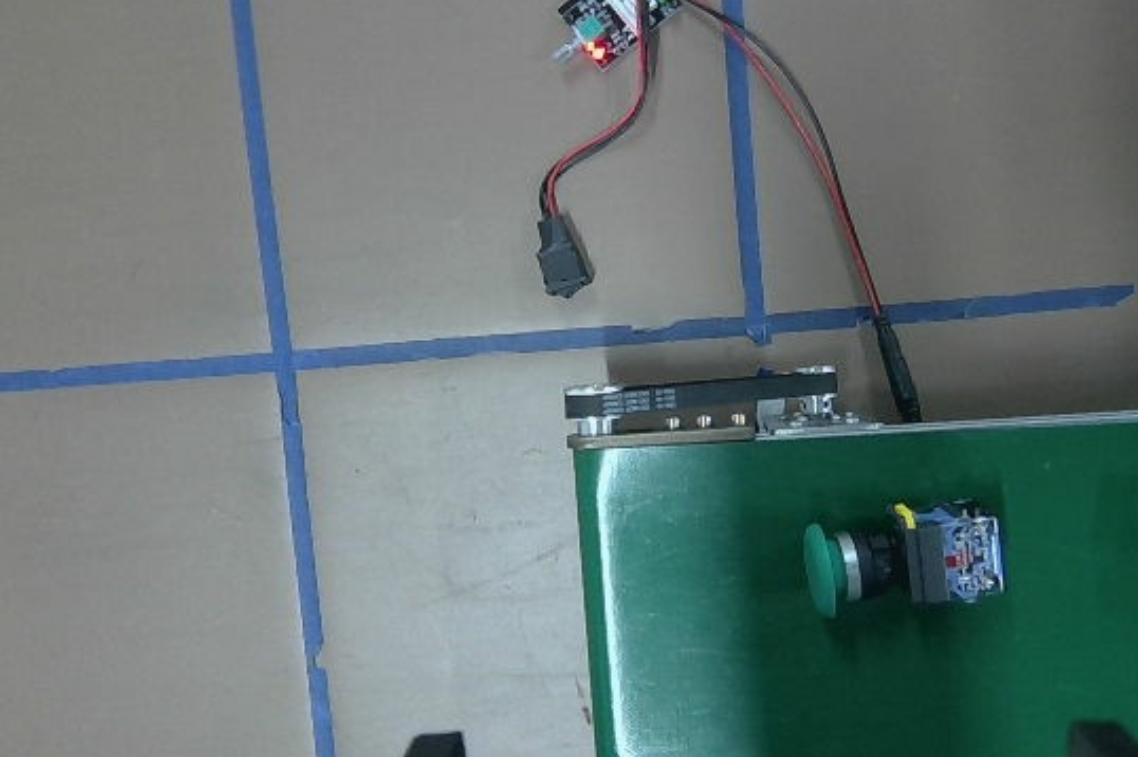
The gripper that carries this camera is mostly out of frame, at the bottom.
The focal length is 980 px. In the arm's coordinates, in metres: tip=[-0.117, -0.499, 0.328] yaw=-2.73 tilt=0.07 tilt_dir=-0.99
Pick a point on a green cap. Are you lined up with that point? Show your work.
Green cap: at (826, 563)
Spot straight below the gripper: (724, 504)
Offset right in the image ≈ 0.041 m
Offset up in the image ≈ -0.022 m
Image right, in the arm's axes = (cos(yaw), sin(yaw)) = (cos(-2.73), sin(-2.73)) = (-0.916, -0.400)
Image up, in the arm's axes = (-sin(yaw), cos(yaw)) = (0.400, -0.916)
Move = offset right · image right + offset up · image up = 0.041 · (-0.916, -0.400) + (-0.022) · (0.400, -0.916) = (-0.046, 0.004) m
New position = tip + move = (-0.117, -0.499) + (-0.046, 0.004) = (-0.163, -0.495) m
Length of the move = √((-0.046)² + 0.004²) = 0.046 m
Lined up (within 0.02 m)? 0.046 ≥ 0.02, so no
